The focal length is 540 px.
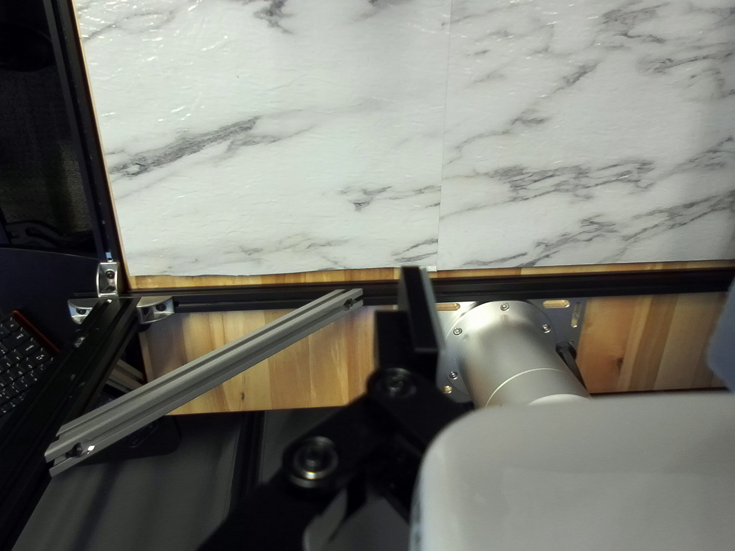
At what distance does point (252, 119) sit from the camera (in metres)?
0.472

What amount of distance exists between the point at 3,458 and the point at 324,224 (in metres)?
0.312

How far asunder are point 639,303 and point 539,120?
0.238 meters

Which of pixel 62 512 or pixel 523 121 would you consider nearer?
pixel 523 121

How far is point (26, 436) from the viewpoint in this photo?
0.336 m

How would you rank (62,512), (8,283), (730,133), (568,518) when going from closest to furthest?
1. (568,518)
2. (730,133)
3. (8,283)
4. (62,512)

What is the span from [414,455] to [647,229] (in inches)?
21.58

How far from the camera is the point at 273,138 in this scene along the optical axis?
0.481 metres

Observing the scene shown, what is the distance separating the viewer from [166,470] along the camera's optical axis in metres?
0.961

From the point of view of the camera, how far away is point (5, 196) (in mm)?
1327

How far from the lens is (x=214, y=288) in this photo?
0.536m

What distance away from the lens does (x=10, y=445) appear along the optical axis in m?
0.326

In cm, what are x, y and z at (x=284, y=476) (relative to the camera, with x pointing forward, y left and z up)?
(9.0, 1.4, -3.4)

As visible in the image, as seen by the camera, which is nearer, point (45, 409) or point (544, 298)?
point (45, 409)

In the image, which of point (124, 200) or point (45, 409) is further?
point (124, 200)

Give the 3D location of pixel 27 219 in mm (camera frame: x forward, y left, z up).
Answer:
(1359, 872, 145)

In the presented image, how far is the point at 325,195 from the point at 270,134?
0.074 meters

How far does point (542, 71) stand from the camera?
18.93 inches

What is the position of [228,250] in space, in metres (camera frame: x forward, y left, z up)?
(0.521, 0.136, 0.024)

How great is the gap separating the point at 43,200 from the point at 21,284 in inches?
29.83

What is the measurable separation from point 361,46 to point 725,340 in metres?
0.388

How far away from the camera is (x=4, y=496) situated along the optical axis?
292 mm

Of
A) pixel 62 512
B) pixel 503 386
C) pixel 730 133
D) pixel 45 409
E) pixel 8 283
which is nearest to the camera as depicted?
pixel 45 409
